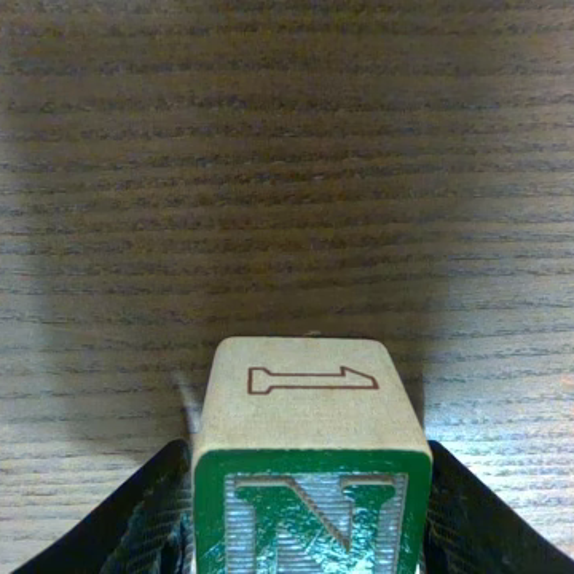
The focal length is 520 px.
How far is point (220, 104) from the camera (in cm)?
7.7
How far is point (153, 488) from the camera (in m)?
0.073
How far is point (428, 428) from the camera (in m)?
0.098
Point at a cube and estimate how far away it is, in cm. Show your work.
Location: (311, 455)
Opposite edges: (193, 456), (431, 456)
Apparent span = 431 - 193 = 238 px
True span ≈ 3.0 cm
Distance from the camera = focal length * true span / apparent span = 520 * 3.0 / 238 = 6.6 cm
